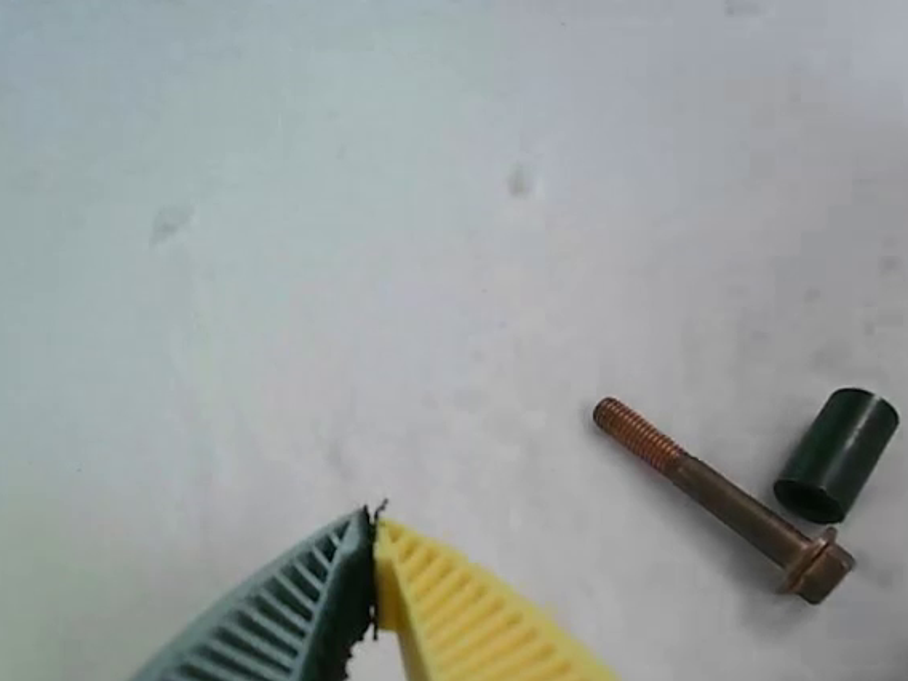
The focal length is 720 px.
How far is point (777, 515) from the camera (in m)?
0.179
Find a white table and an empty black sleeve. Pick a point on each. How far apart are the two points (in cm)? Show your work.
White table: at (226, 240), depth ≈ 27.9 cm
Empty black sleeve: at (836, 456), depth ≈ 17.9 cm
Offset in the image plane ≈ 19.3 cm
Depth offset = 27.9 − 17.9 = 10.0 cm
Distance = √(offset in the image plane² + depth offset²) = √(19.3² + 10.0²) = 21.7 cm
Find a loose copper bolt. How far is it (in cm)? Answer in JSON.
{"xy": [720, 499], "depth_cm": 18.5}
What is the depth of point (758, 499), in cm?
19.1
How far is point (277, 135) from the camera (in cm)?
30.6
